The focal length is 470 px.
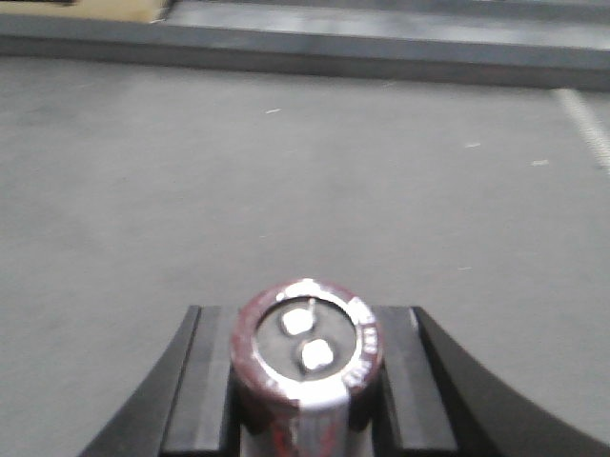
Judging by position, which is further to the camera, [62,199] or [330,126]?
[330,126]

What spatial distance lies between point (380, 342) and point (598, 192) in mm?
684

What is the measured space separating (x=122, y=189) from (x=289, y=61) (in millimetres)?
370

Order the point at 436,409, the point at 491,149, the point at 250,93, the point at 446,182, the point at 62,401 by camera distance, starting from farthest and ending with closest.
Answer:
the point at 250,93 → the point at 491,149 → the point at 446,182 → the point at 62,401 → the point at 436,409

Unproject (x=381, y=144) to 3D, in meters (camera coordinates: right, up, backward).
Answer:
(0.117, 0.103, -0.694)

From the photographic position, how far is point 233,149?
26.28 inches

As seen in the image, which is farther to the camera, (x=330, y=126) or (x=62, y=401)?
(x=330, y=126)

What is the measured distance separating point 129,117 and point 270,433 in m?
0.689

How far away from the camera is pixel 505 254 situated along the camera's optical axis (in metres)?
0.562

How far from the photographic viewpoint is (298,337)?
0.299ft

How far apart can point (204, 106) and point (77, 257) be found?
12.62 inches

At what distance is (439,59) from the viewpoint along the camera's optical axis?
77.2cm

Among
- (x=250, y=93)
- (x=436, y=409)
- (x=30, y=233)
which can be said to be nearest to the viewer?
(x=436, y=409)

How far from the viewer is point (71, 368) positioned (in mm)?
430

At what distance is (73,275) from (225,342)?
468 mm

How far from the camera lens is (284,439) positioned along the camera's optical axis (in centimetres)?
8.6

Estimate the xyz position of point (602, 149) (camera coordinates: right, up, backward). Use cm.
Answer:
(45.6, 9.8, -71.8)

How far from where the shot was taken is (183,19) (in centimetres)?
92.0

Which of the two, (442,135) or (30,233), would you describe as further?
(442,135)

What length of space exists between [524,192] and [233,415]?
0.644 meters

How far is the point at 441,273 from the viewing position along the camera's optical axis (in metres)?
0.535

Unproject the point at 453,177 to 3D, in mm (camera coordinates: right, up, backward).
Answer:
(209, 50, -653)

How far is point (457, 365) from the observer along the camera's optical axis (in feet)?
0.285
